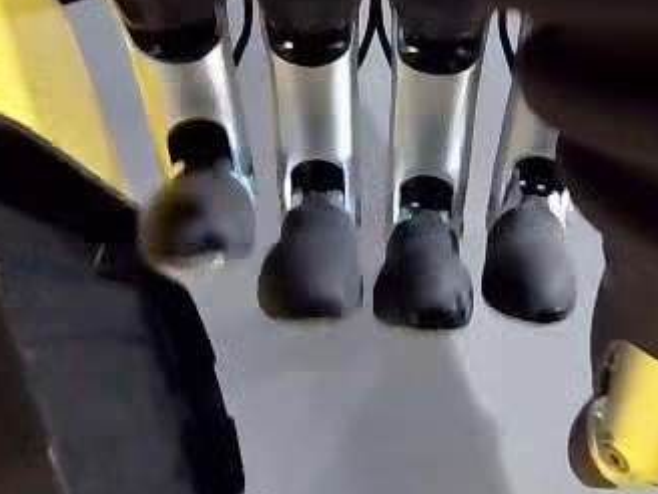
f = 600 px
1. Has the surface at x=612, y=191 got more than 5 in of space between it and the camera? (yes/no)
no
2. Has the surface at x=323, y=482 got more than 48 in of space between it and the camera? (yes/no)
no
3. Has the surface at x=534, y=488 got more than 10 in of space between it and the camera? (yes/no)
yes
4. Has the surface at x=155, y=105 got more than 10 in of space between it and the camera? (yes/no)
no
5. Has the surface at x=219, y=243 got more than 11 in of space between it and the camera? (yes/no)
no
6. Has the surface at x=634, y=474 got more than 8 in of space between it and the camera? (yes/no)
no
